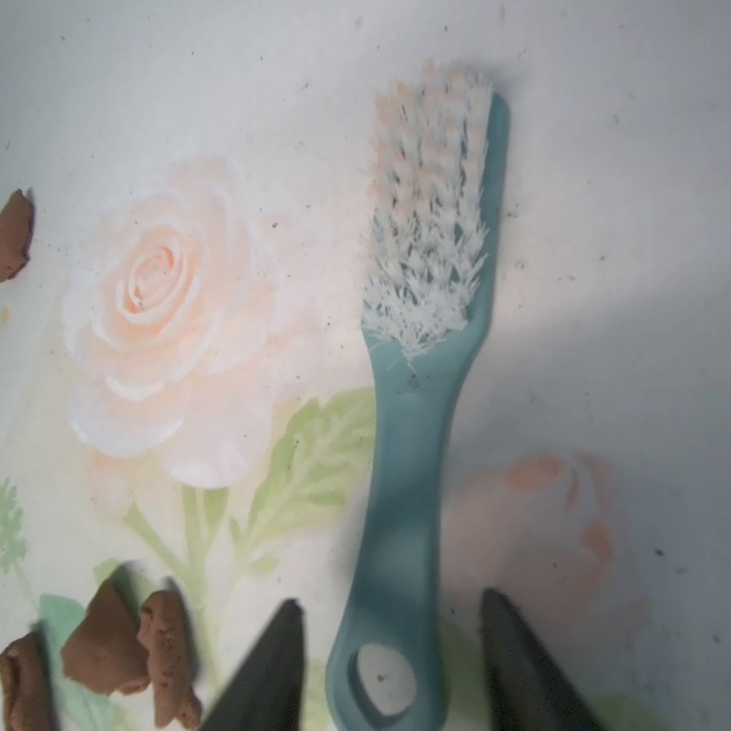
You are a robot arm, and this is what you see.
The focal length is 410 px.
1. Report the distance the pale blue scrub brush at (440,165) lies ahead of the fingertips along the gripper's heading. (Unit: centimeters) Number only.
6
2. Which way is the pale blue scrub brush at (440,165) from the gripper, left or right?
right
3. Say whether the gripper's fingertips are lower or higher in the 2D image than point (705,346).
lower
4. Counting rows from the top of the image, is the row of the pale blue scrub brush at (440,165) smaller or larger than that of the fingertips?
smaller
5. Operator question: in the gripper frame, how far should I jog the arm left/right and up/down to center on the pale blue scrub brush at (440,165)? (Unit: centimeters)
2 to the right / 9 up
